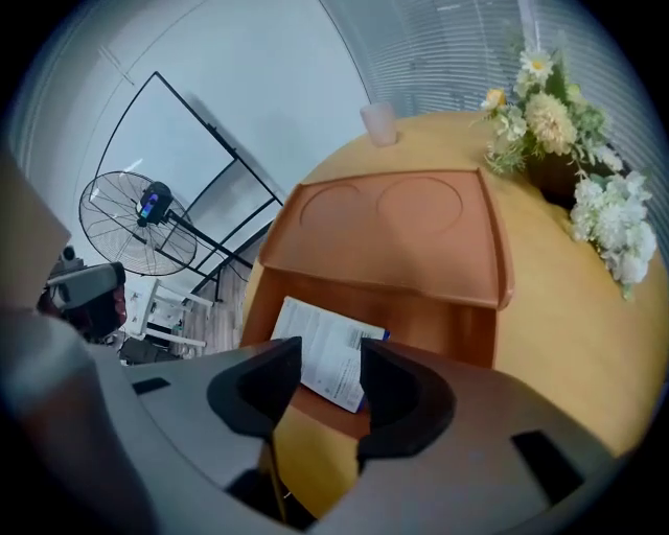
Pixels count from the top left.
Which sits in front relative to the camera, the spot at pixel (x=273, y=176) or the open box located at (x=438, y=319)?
open box located at (x=438, y=319)
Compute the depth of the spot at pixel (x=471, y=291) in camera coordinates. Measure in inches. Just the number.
3.6
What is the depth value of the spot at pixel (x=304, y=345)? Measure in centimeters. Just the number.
16.4
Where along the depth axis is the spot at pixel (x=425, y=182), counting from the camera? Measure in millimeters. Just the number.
147
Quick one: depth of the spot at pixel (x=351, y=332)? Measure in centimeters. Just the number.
15.0
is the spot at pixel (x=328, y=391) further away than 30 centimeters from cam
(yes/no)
no
